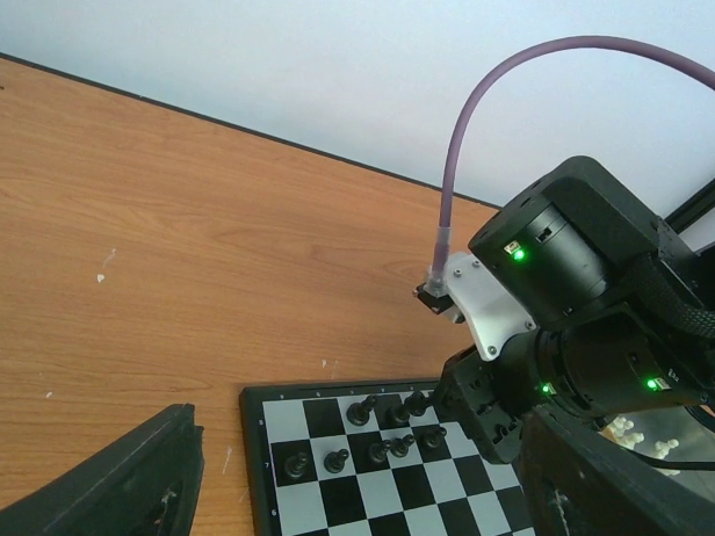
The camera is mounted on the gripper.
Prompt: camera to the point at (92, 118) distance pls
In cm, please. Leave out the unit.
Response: 50.3

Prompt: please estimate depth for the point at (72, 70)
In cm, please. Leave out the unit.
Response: 56.5

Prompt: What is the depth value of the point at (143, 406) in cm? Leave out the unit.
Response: 32.8

